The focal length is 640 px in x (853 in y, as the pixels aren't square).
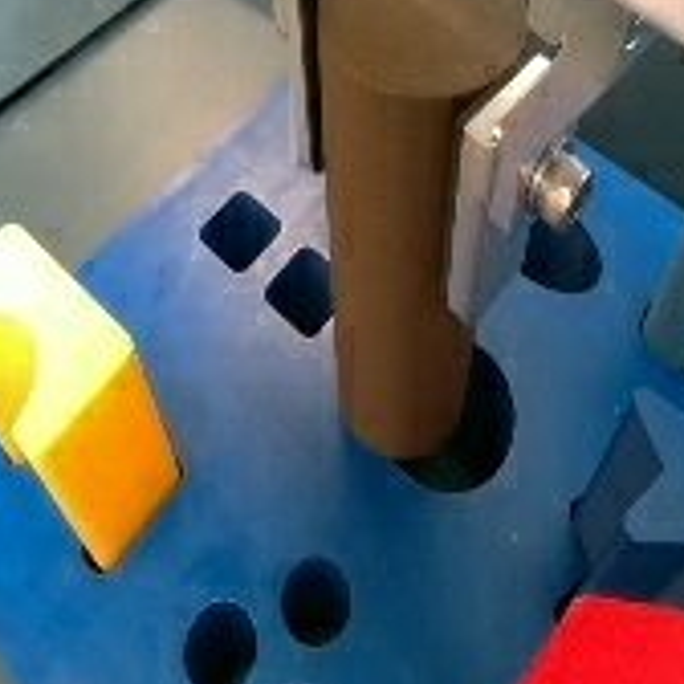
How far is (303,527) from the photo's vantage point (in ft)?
0.59

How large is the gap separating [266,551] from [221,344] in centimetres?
5.6

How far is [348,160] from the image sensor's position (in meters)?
0.12

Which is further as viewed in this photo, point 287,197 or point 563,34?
point 287,197

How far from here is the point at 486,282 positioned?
0.414 feet

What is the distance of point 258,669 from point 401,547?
0.147ft

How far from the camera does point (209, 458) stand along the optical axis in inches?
7.53

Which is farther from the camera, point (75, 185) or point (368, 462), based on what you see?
point (75, 185)

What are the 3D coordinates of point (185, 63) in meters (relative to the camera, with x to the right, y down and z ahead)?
(-0.086, -0.115, 0.352)

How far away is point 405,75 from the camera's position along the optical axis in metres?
0.11

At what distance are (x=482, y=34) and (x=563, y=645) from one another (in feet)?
0.27

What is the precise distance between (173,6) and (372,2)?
0.29 m

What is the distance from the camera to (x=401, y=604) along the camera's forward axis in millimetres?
172

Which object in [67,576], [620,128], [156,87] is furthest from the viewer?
[156,87]

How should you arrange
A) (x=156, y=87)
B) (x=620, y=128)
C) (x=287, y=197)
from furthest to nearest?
(x=156, y=87)
(x=620, y=128)
(x=287, y=197)

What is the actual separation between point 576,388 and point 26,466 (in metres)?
0.17

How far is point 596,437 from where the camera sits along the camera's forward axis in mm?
192

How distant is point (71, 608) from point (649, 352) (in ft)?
0.60

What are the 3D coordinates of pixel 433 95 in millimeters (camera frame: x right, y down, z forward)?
(16, -32, 108)

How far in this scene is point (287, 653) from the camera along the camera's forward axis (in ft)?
0.55

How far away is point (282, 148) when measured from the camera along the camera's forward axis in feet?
0.81

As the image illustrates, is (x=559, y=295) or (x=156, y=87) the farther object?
(x=156, y=87)

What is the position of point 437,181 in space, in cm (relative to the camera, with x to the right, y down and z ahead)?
(1.8, -2.3, 12.0)
